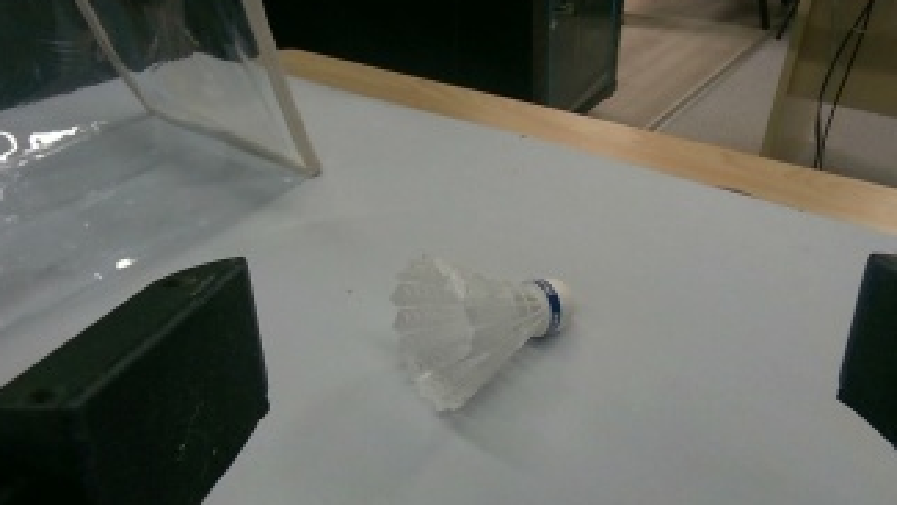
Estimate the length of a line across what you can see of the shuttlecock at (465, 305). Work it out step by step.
Physical size ≈ 5.3 cm
Endpoints: (428, 258), (508, 361)
Apparent size = √((508 - 428)² + (361 - 258)²) = 130 px
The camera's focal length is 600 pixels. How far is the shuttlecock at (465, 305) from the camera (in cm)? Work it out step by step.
Depth = focal length × physical size / apparent size = 600 × 5.3 / 130 = 24.5 cm
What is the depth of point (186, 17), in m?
0.37
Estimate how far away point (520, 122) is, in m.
0.51
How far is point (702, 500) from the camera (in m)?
0.22
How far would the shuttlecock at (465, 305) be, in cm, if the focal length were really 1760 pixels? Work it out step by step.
Depth = focal length × physical size / apparent size = 1760 × 5.3 / 130 = 71.8 cm
